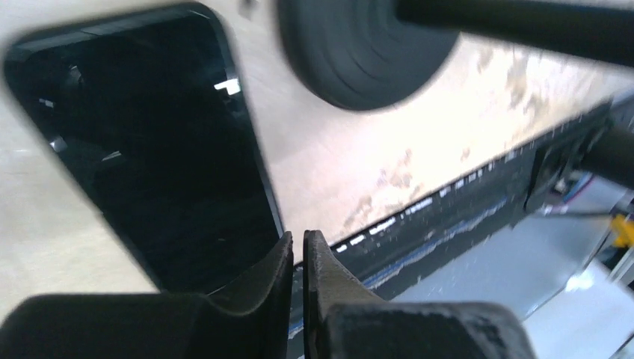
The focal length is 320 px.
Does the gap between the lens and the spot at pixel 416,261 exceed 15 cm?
Yes
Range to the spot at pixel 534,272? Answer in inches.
Close to 22.3 in.
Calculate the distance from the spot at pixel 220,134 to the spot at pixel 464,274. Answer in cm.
36.3 cm
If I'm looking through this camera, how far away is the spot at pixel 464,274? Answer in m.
Depth: 0.397 m.
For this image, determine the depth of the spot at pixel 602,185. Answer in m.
Depth: 0.515 m.
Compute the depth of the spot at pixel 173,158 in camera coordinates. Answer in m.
Somewhere near 0.140 m.
